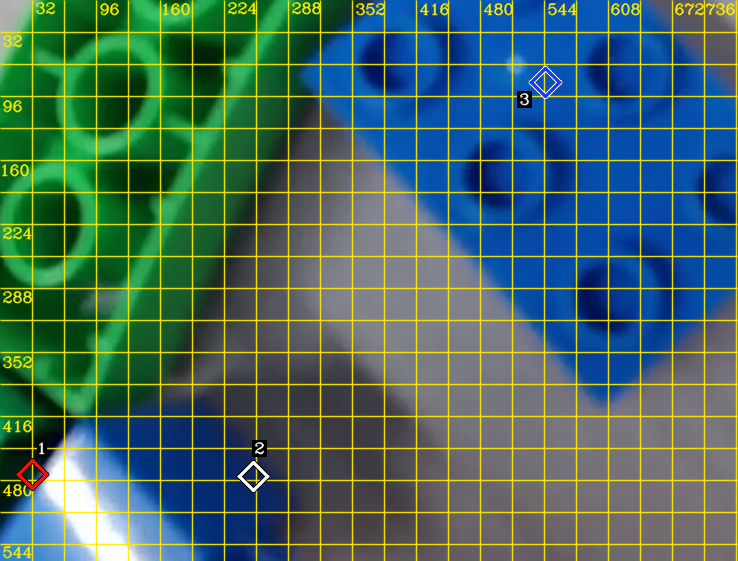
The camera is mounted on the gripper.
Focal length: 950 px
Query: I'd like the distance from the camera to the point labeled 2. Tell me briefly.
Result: It's 4.4 inches away.
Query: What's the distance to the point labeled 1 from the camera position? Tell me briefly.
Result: The camera is 4.2 inches from the point labeled 1.
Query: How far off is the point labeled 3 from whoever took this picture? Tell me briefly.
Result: About 3.7 inches.
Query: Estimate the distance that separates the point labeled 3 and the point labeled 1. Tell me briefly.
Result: It comes to 2.9 inches.
